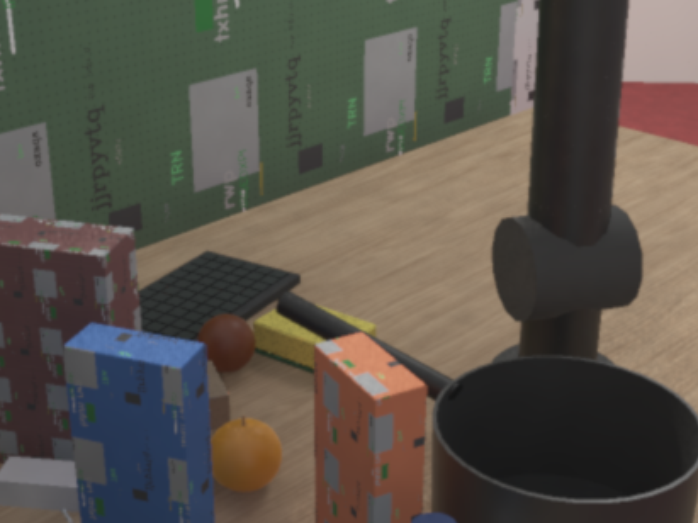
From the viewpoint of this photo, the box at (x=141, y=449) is 86 cm away.
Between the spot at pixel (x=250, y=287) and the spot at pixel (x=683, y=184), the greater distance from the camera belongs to the spot at pixel (x=683, y=184).
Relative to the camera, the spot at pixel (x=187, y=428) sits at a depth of 84 cm.
